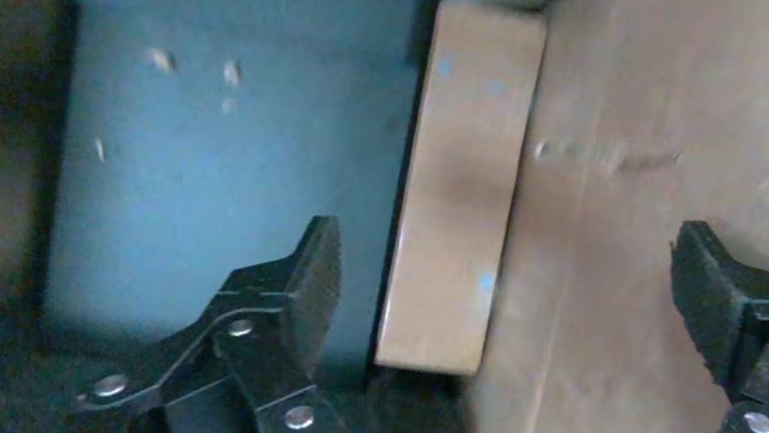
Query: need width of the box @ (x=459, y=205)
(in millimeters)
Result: 51
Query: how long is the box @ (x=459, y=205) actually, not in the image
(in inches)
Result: 6.9
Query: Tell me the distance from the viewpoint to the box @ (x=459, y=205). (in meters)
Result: 0.292
